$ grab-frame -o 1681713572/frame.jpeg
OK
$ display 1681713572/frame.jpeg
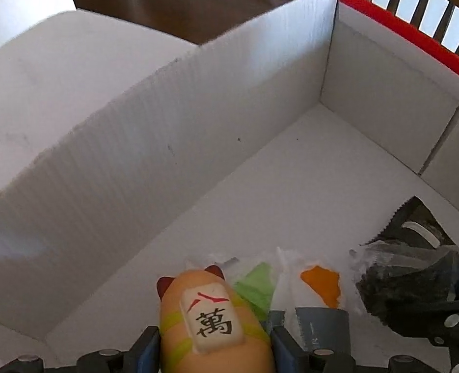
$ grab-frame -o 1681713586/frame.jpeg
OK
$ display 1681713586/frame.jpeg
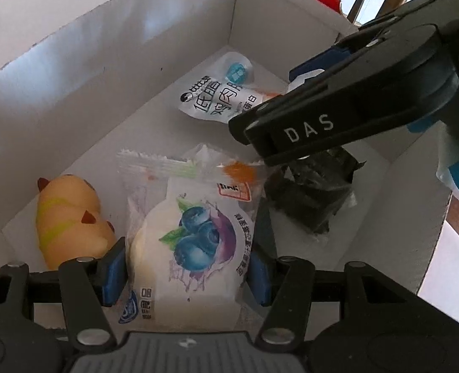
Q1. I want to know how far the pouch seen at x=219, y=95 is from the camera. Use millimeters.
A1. ~217 millimetres.

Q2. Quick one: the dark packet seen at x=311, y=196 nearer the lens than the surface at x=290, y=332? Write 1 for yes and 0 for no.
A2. 0

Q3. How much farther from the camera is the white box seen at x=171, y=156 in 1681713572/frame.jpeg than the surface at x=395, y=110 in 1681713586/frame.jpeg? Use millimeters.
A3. 110 millimetres.

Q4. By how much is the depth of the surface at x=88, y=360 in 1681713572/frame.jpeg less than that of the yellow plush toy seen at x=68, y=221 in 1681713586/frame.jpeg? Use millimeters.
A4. 63 millimetres.

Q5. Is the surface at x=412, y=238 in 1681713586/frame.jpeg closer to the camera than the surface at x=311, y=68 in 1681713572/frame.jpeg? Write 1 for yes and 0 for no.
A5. 1

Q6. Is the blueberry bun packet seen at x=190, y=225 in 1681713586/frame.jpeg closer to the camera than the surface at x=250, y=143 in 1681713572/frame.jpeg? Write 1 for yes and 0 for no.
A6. 1

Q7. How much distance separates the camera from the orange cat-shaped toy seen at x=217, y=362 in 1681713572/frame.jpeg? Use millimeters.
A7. ~116 millimetres.

